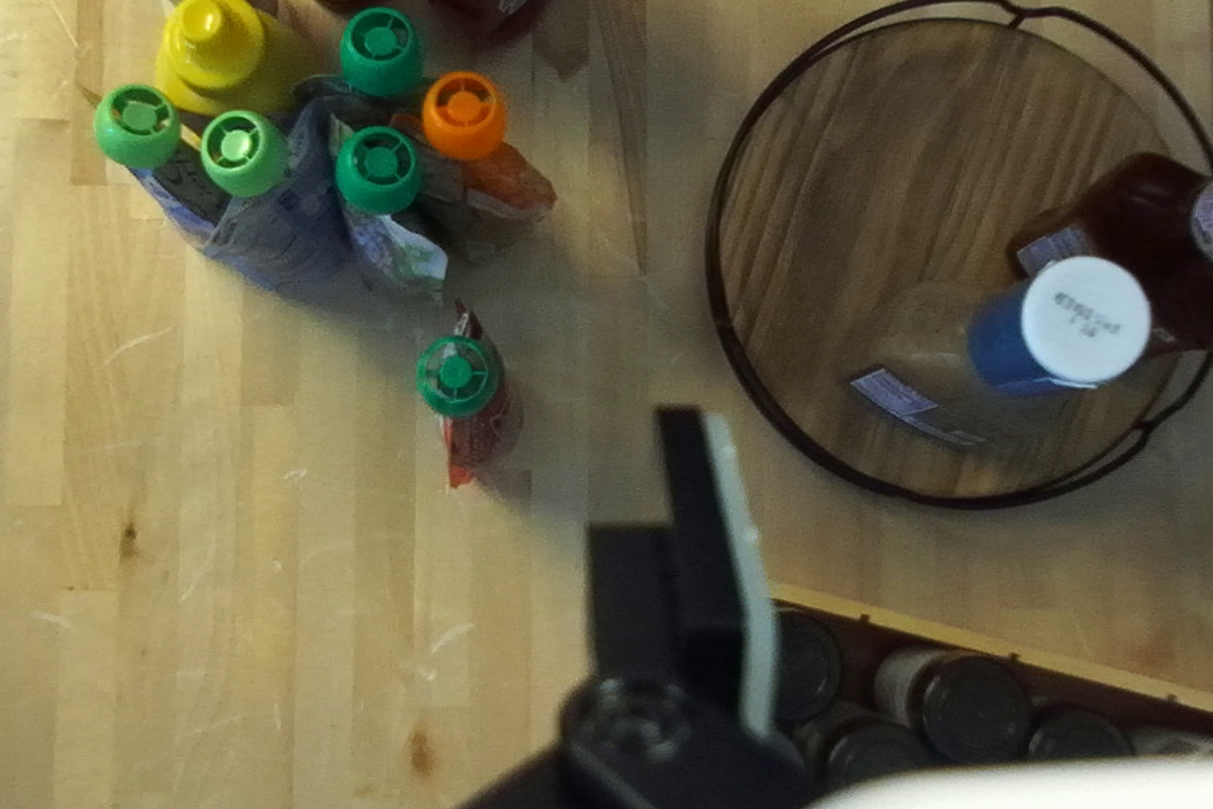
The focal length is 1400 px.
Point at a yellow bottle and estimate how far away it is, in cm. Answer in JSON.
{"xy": [233, 60], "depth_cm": 55.3}
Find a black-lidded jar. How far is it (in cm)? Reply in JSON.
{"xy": [812, 657], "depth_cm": 59.2}
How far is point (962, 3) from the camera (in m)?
0.701
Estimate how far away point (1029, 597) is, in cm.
67.7
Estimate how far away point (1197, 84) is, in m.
0.698
